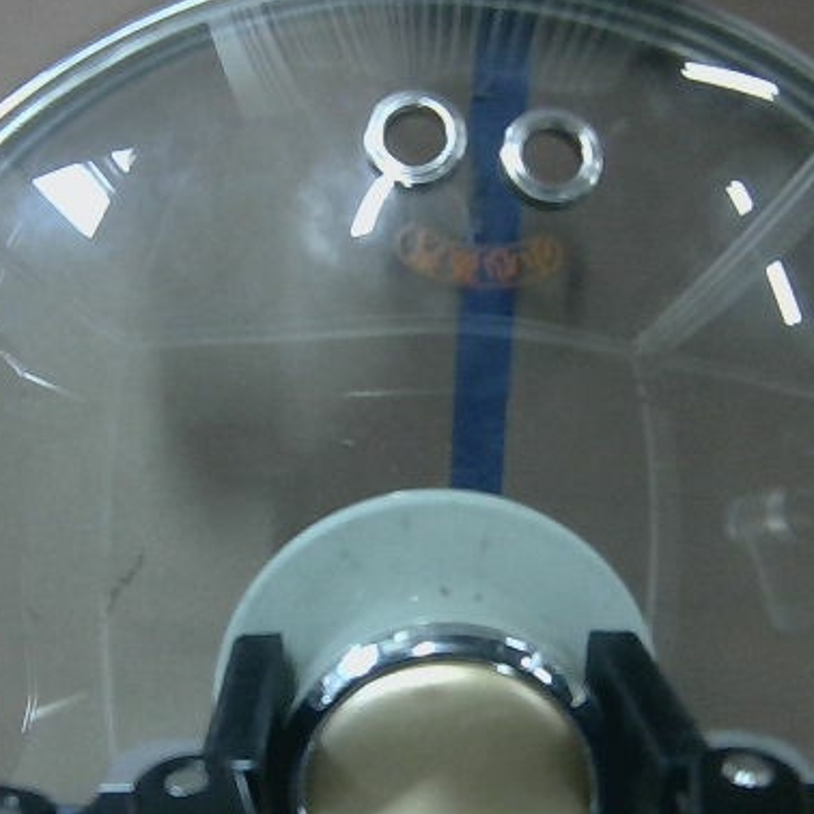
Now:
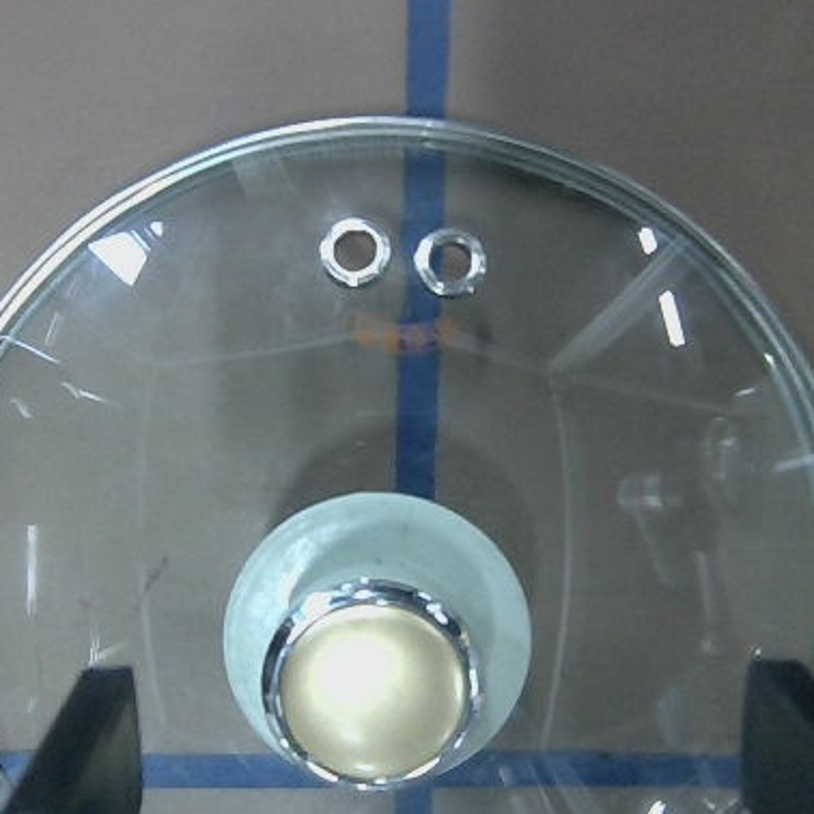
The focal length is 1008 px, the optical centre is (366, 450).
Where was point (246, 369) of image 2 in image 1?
[252, 306]
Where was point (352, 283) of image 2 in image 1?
[410, 182]
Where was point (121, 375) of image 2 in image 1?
[75, 313]
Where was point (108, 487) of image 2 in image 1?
[59, 469]
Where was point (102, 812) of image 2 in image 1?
on the gripper
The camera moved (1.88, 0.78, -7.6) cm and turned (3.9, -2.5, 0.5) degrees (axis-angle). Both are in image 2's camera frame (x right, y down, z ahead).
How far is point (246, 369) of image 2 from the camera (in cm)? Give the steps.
In image 1: (252, 306)
Lens distortion: small
Without the rotation = (252, 306) rotated by (-3.9, 2.5, -0.5) degrees = (296, 377)
Disparity in x = 296 − 246 = 50 px
Pixels from centre = 296 − 366 = -70 px
Depth = (focal length × move right − pixels from centre × move ahead) / disparity = (1008 × 1.88 − (-70) × (-7.6)) / 50 = (1895.04 − 532) / 50 = 1363.04 / 50 = 27.3 cm
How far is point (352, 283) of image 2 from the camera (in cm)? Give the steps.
In image 1: (410, 182)
Lens distortion: small
Without the rotation = (410, 182) rotated by (-3.9, 2.5, -0.5) degrees = (451, 253)
Disparity in x = 451 − 352 = 99 px
Pixels from centre = 451 − 366 = 85 px
Depth = (focal length × move right − pixels from centre × move ahead) / disparity = (1008 × 1.88 − 85 × (-7.6)) / 99 = (1895.04 − (-646)) / 99 = 2541.04 / 99 = 25.7 cm
